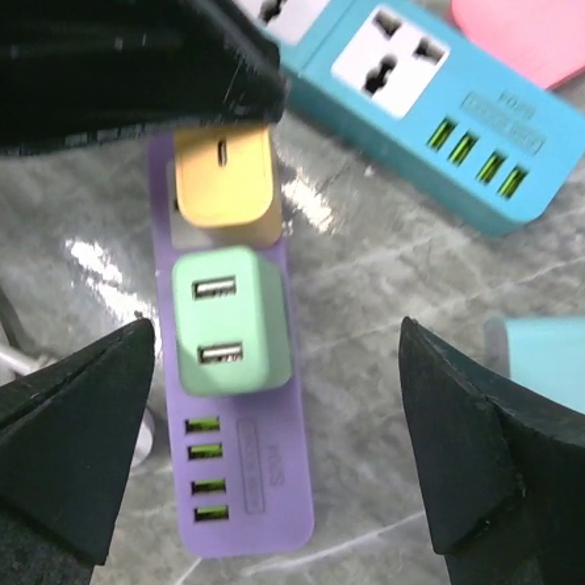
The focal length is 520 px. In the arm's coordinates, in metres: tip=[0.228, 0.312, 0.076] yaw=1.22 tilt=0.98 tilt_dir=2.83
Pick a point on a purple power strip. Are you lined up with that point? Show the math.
Purple power strip: pixel (268, 494)
Spot straight below the gripper: (272, 333)
Error right in the image ≈ -0.005 m
Error up in the image ≈ -0.058 m
Image right, in the arm's axes = (cos(yaw), sin(yaw)) = (cos(1.22), sin(1.22)) = (0.344, 0.939)
Image up, in the arm's axes = (-sin(yaw), cos(yaw)) = (-0.939, 0.344)
Move = error right × image right + error up × image up = -0.005 × (0.344, 0.939) + (-0.058) × (-0.939, 0.344) = (0.053, -0.025) m
New position = tip + move = (0.228, 0.312) + (0.053, -0.025) = (0.281, 0.287) m
Length of the move = √(0.053² + (-0.025)²) = 0.059 m
Lined up (within 0.02 m)? 0.059 ≥ 0.02, so no
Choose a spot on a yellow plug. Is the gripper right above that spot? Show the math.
Yellow plug: pixel (226, 180)
Spot straight below the gripper: (272, 333)
Error right in the image ≈ -0.012 m
Error up in the image ≈ 0.042 m
Image right, in the arm's axes = (cos(yaw), sin(yaw)) = (cos(1.22), sin(1.22)) = (0.344, 0.939)
Image up, in the arm's axes = (-sin(yaw), cos(yaw)) = (-0.939, 0.344)
Move = error right × image right + error up × image up = -0.012 × (0.344, 0.939) + 0.042 × (-0.939, 0.344) = (-0.044, 0.003) m
New position = tip + move = (0.228, 0.312) + (-0.044, 0.003) = (0.184, 0.315) m
Length of the move = √((-0.044)² + 0.003²) = 0.044 m
Lined up (within 0.02 m)? 0.044 ≥ 0.02, so no
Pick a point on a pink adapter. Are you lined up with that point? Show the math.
Pink adapter: pixel (551, 16)
Spot straight below the gripper: (272, 333)
Error right in the image ≈ 0.107 m
Error up in the image ≈ 0.126 m
Image right, in the arm's axes = (cos(yaw), sin(yaw)) = (cos(1.22), sin(1.22)) = (0.344, 0.939)
Image up, in the arm's axes = (-sin(yaw), cos(yaw)) = (-0.939, 0.344)
Move = error right × image right + error up × image up = 0.107 × (0.344, 0.939) + 0.126 × (-0.939, 0.344) = (-0.082, 0.144) m
New position = tip + move = (0.228, 0.312) + (-0.082, 0.144) = (0.146, 0.456) m
Length of the move = √((-0.082)² + 0.144²) = 0.166 m
Lined up (within 0.02 m)? 0.166 ≥ 0.02, so no
